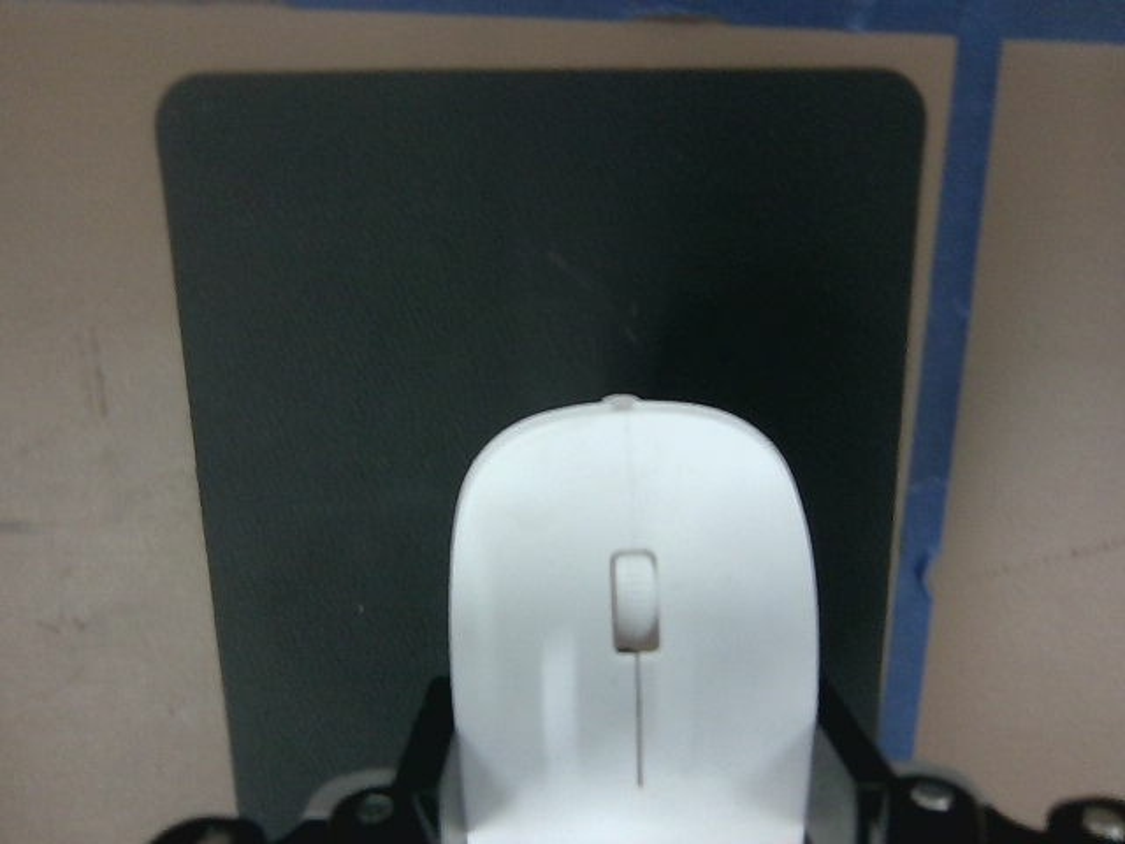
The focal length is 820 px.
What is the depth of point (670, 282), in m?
0.185
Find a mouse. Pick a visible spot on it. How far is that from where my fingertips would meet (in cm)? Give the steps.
Where the fingertips would meet: at (626, 716), depth ≈ 16.0 cm
Mouse: at (635, 669), depth ≈ 12.6 cm
Ahead = object depth − fingertip depth = 12.6 − 16.0 = -3.4 cm
Right of the fingertips ≈ -0.1 cm
Down from the fingertips ≈ -2.0 cm
Straight-line distance = √(ahead² + right² + down²) = √((-3.4)² + (-0.1)² + (-2.0)²) = 3.9 cm
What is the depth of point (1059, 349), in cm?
19.2
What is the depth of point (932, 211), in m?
0.184
